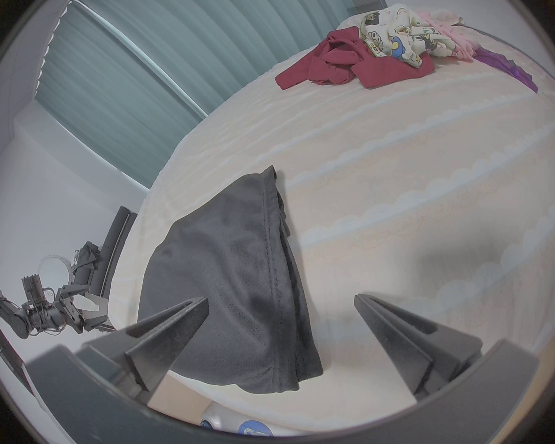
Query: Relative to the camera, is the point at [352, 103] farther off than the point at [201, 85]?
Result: No
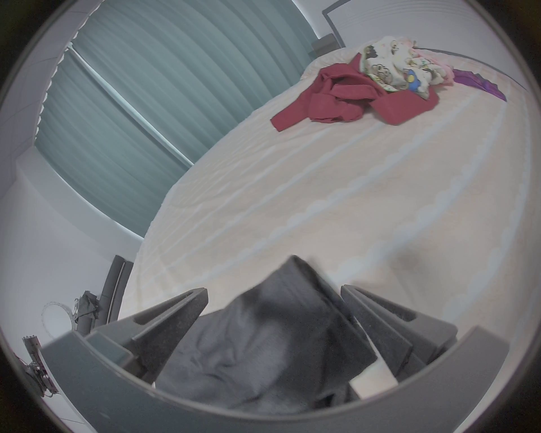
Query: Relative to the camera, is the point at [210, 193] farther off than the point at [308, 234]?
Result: Yes
